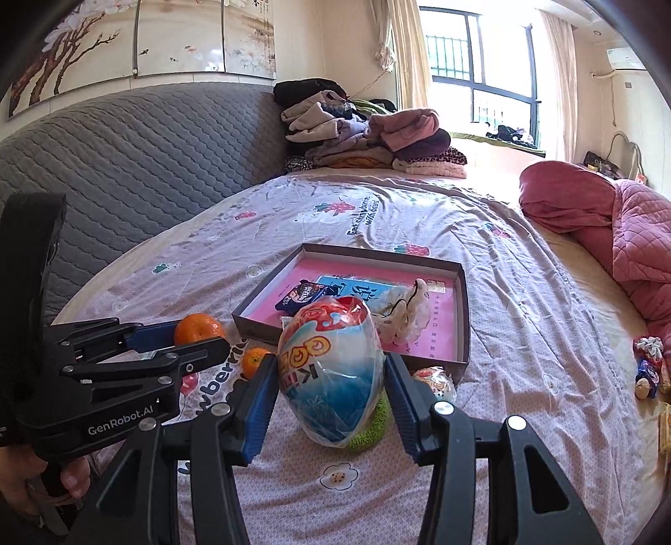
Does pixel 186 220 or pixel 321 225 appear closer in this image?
pixel 321 225

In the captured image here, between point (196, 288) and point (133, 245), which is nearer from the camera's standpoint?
point (196, 288)

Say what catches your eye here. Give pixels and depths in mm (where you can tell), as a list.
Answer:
- smaller wrapped egg (436, 384)
- green fuzzy ring (373, 428)
- plastic-wrapped egg-shaped toy (331, 369): 92 mm
- grey quilted headboard (126, 168)

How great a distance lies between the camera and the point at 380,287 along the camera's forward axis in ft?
1.329

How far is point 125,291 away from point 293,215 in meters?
0.467

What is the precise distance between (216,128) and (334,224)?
772 mm

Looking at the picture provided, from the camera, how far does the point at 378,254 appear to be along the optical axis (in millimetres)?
450

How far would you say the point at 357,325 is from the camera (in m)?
0.104

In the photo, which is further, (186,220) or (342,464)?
(186,220)

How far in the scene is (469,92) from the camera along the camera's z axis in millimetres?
2100

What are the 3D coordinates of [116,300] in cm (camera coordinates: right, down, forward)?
(-45.2, 1.4, 39.6)

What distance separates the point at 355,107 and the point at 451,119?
1.850 meters

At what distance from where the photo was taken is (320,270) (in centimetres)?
45.9

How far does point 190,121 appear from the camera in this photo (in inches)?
28.37

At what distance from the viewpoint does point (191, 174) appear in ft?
2.589

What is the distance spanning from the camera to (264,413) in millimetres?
87

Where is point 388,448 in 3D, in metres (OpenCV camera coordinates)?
(0.051, 0.142, 0.202)

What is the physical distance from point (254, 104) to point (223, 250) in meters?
1.048
